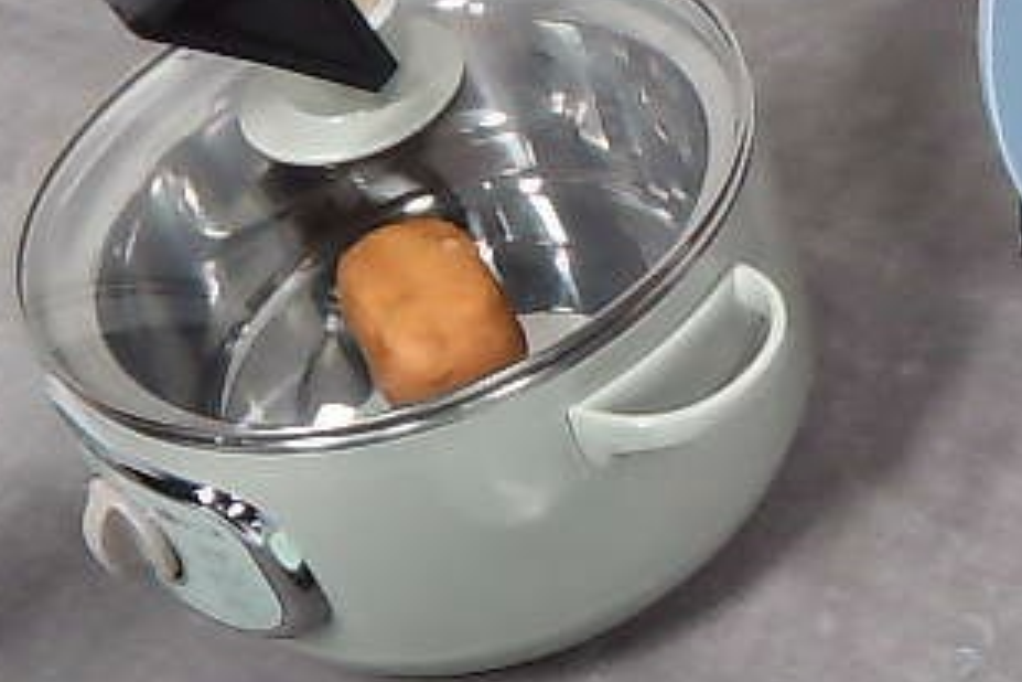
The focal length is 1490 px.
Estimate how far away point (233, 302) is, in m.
0.53
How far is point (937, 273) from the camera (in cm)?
59.2
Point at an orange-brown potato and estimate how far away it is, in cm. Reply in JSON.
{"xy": [425, 309], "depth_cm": 48.8}
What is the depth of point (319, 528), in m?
0.42
